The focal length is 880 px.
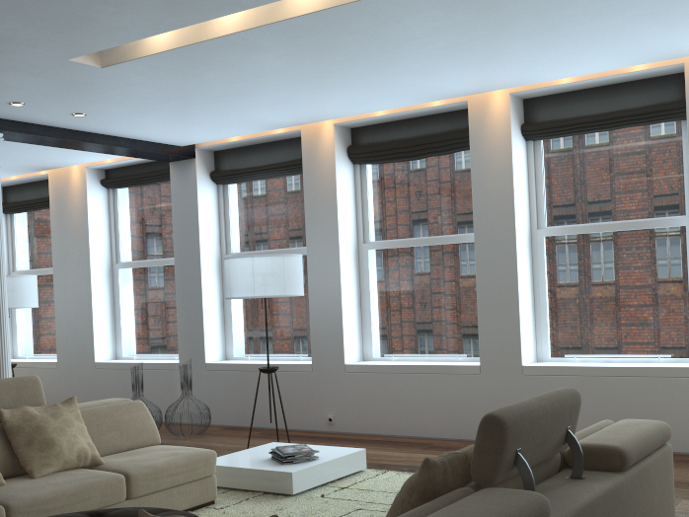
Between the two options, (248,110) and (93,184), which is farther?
(93,184)

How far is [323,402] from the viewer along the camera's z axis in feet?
28.1

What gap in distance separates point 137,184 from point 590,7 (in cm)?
656

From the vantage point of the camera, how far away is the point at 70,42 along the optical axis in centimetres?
553

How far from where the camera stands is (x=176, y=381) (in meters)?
9.72

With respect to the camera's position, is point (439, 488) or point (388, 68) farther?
point (388, 68)

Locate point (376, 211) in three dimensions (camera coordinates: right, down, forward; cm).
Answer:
(32, -46, 868)

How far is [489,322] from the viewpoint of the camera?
7567 mm

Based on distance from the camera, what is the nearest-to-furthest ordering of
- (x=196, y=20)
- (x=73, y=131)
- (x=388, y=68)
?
(x=196, y=20), (x=388, y=68), (x=73, y=131)

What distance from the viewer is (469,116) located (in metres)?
7.69

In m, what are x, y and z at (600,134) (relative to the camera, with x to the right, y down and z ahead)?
(2.17, -1.05, 7.40)

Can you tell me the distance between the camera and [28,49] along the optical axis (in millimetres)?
5642

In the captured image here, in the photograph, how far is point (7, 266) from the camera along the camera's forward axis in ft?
39.2

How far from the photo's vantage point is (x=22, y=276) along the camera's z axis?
980 cm

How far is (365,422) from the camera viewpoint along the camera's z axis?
27.2 feet

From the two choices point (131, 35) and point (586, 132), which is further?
point (586, 132)

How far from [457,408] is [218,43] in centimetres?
386

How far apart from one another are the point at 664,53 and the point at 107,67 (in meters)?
3.97

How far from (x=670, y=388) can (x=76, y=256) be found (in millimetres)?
7080

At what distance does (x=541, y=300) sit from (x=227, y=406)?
11.8 feet

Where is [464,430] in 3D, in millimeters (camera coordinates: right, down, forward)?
(1066, 1531, 7695)

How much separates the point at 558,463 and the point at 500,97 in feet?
14.9

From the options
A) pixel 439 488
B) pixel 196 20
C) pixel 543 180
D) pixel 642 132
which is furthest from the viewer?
pixel 543 180
